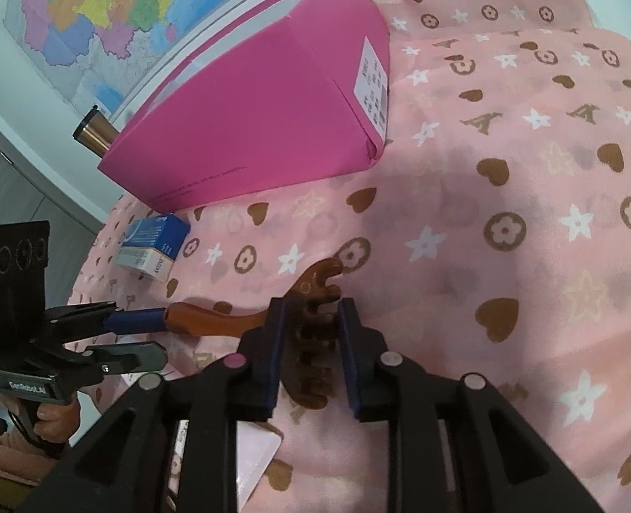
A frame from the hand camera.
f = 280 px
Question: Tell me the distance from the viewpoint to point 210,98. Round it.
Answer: 13 cm.

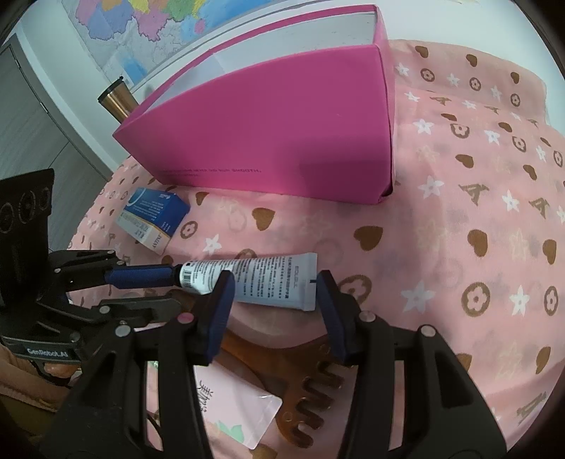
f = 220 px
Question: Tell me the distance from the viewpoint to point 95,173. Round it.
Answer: 105 cm.

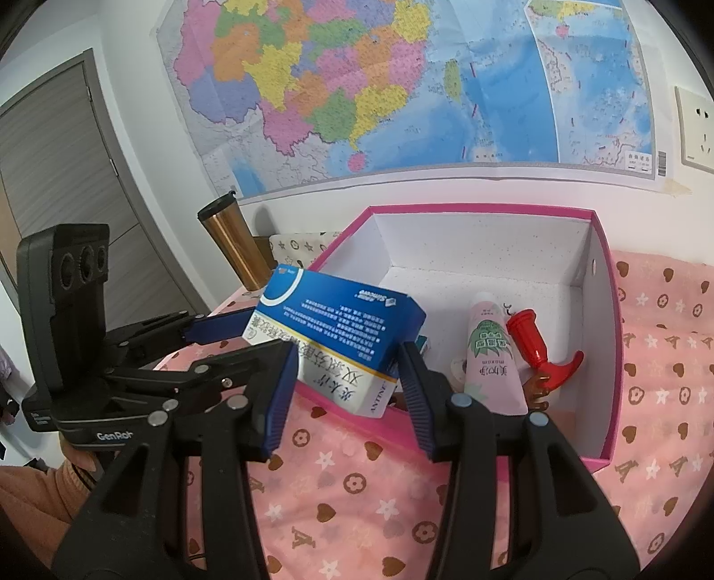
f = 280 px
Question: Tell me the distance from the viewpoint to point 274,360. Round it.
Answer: 10 cm.

